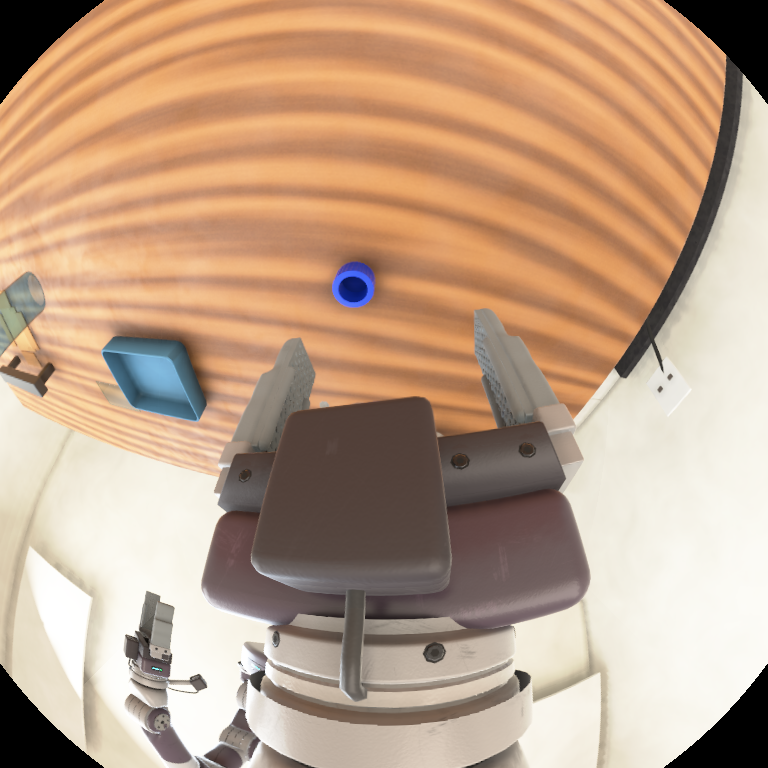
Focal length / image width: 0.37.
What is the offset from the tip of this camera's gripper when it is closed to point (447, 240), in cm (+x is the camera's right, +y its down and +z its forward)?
(4.0, -7.5, 1.7)

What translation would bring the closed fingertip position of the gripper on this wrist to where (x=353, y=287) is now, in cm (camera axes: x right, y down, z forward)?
(-2.5, -4.8, 4.3)

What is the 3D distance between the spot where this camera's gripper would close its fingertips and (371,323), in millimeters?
73

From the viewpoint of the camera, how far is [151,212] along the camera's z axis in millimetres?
143

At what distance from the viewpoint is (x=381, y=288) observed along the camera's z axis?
20.2 centimetres

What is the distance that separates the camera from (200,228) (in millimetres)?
160

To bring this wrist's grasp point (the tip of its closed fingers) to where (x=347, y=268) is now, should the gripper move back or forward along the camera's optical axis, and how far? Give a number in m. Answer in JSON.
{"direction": "forward", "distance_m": 0.021}

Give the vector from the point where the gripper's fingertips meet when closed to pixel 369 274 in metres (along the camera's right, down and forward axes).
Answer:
(-0.013, -0.051, 0.026)

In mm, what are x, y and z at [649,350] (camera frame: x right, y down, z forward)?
(1375, -173, 1023)

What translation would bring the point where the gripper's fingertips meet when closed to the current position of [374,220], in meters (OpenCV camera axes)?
(-0.009, -0.084, 0.009)

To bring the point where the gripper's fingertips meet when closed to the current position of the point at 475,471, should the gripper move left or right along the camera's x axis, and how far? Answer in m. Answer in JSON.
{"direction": "right", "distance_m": 0.019}

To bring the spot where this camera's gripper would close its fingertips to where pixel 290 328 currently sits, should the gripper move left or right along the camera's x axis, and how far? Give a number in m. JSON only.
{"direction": "left", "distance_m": 0.081}

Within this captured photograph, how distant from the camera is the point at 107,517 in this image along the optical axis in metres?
0.993

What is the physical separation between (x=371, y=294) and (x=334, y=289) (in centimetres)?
2.5

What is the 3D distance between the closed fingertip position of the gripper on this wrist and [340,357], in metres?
0.101

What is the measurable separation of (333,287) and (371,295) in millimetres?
26

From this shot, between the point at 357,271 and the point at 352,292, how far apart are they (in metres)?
0.028

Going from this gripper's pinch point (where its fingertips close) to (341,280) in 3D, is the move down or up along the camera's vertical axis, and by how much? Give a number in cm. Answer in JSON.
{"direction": "up", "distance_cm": 4.6}

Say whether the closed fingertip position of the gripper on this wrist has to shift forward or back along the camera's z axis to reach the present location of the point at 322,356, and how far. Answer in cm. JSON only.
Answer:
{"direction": "forward", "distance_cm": 9.2}

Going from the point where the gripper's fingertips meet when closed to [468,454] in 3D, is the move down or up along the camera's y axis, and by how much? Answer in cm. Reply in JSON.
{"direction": "down", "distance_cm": 4.0}
